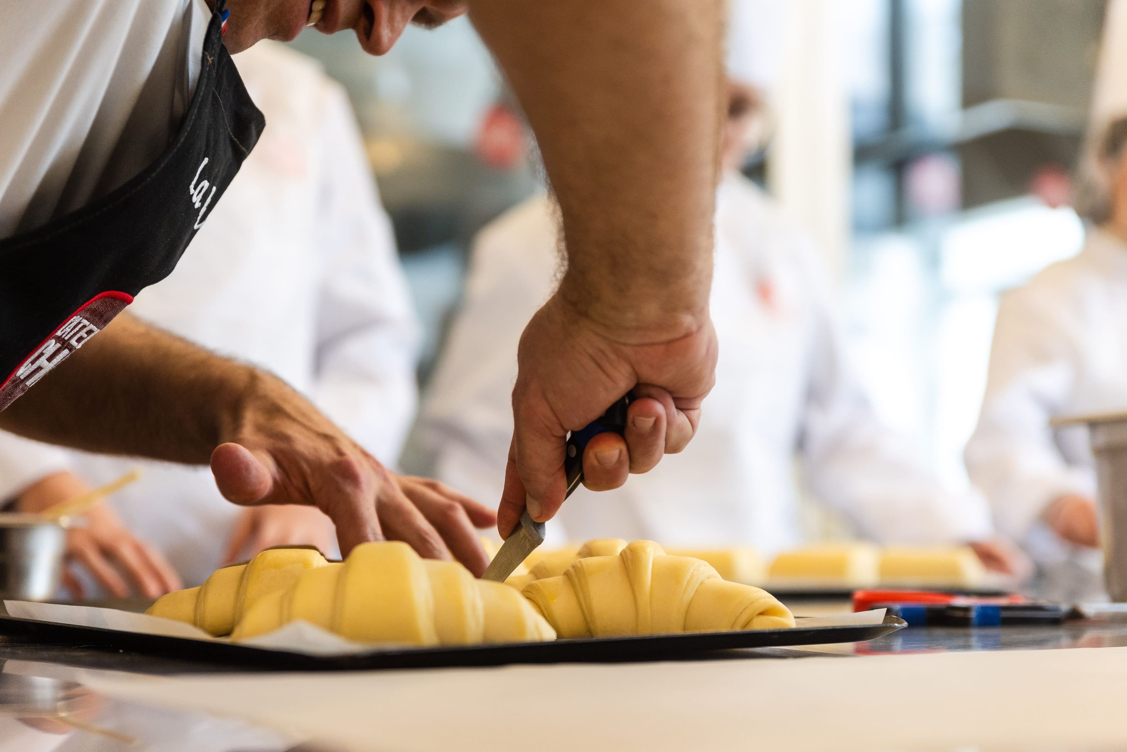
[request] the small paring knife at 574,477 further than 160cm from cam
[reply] Nope
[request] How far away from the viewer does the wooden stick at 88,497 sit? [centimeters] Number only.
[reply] 112.4
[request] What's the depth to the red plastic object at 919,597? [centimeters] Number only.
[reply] 103.4
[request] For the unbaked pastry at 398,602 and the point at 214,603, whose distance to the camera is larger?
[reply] point at 214,603
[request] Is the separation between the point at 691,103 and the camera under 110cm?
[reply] Yep
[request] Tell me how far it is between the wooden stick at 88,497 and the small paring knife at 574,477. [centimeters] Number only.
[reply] 44.5
